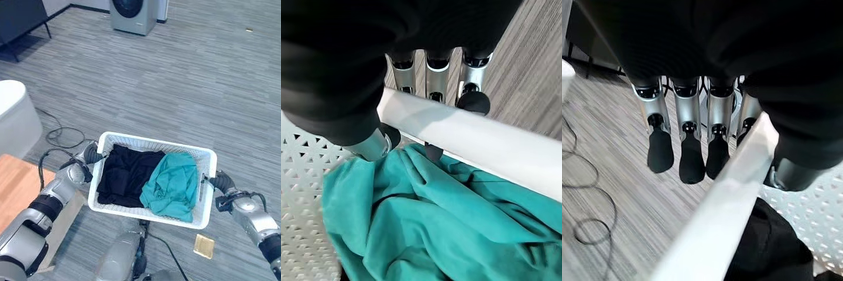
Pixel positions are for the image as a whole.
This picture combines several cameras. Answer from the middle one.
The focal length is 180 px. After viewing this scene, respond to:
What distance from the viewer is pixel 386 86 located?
0.397ft

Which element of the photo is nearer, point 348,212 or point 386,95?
point 386,95

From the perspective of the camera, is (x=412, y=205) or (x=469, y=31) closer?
(x=469, y=31)

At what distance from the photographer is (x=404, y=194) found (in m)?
0.16

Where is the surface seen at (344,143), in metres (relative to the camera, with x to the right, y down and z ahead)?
(-0.033, 0.001, 0.078)

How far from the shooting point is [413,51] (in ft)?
0.36

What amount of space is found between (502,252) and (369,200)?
0.357ft

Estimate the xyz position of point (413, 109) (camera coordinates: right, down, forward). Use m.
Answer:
(-0.005, -0.018, 0.109)

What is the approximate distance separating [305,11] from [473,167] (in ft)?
0.48

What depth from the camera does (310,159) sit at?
0.15m

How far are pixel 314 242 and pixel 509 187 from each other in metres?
0.19

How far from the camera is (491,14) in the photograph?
0.205 feet

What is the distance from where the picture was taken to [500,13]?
63mm

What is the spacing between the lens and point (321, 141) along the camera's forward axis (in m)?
0.15

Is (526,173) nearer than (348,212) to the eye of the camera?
Yes

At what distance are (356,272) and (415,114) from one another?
6.19 inches

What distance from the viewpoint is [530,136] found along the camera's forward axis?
0.09 metres
